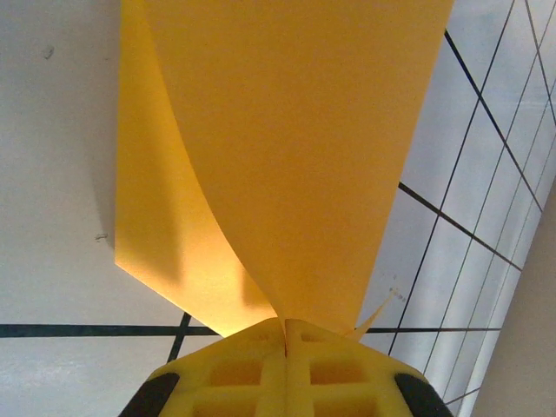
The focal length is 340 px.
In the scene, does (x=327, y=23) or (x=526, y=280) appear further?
(x=526, y=280)

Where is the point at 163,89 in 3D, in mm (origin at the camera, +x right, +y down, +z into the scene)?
(-35, -38, 107)

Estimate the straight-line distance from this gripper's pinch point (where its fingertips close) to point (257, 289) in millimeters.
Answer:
64

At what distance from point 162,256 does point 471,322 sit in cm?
42.8

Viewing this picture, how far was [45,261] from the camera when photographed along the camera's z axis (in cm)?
9.8

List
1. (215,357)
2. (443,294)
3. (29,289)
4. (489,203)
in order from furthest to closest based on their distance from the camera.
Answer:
1. (489,203)
2. (443,294)
3. (29,289)
4. (215,357)

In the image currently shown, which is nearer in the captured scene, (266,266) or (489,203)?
(266,266)

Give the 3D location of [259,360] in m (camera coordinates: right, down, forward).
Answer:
(-0.004, 0.031, 0.070)

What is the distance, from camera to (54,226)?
97 millimetres

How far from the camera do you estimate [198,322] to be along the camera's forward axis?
5.51 inches

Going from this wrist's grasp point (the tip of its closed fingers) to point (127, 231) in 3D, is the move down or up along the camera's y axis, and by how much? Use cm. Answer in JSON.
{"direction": "up", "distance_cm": 2.7}

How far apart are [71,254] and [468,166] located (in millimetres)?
302

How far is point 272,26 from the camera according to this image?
12.7 centimetres

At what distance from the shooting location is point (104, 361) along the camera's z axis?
0.117 metres

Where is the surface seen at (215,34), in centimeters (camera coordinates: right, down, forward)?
(-2.1, -5.9, 11.4)

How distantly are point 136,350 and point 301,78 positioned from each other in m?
0.123

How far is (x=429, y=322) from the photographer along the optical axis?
0.320 meters

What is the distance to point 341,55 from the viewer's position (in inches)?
6.05

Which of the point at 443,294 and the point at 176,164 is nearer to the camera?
the point at 176,164

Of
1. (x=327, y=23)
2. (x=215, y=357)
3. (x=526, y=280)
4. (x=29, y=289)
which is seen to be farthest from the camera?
(x=526, y=280)

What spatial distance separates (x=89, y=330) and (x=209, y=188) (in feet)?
0.203

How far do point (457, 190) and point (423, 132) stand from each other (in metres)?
0.091

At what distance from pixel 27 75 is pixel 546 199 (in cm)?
67.9

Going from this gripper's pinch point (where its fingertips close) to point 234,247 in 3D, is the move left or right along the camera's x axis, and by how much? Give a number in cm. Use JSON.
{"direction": "left", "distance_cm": 1.9}

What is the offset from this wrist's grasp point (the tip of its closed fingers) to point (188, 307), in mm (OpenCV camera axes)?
(-36, 4, 42)

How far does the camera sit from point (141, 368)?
0.127 meters

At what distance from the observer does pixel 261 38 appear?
12.6 cm
